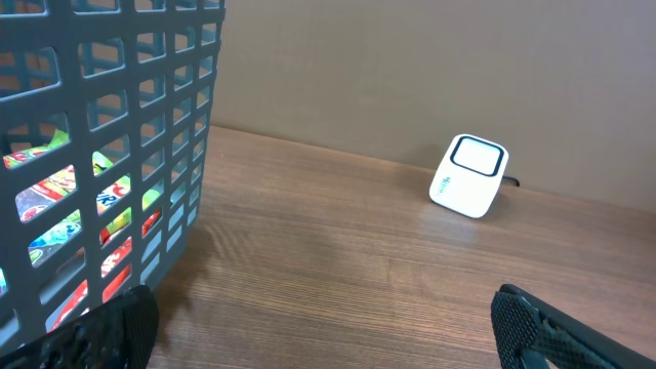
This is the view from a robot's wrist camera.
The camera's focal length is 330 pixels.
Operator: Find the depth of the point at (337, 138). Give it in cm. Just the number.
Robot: 62.7
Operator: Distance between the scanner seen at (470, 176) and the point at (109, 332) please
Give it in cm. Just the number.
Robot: 49.4
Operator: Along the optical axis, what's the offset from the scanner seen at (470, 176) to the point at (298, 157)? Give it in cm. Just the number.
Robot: 8.4
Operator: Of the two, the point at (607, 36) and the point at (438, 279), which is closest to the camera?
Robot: point at (438, 279)
